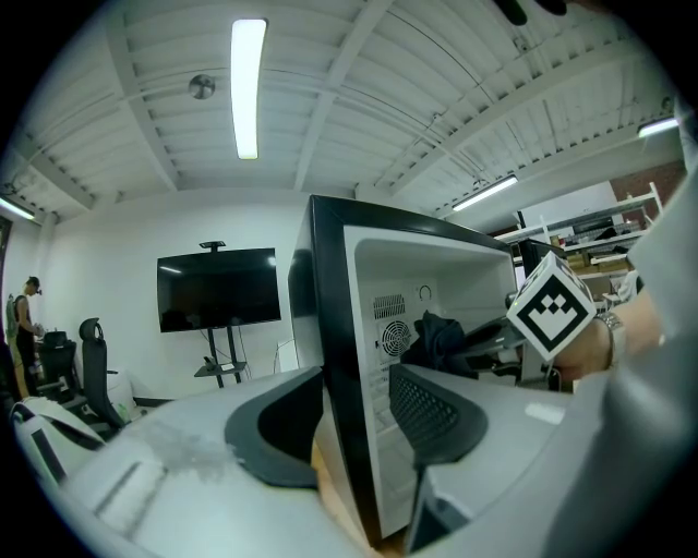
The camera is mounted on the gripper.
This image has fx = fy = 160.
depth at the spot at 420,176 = 2.0 metres
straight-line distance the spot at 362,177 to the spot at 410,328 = 2.5 metres
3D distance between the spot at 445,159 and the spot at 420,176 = 0.4 metres
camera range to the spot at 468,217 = 3.2 metres
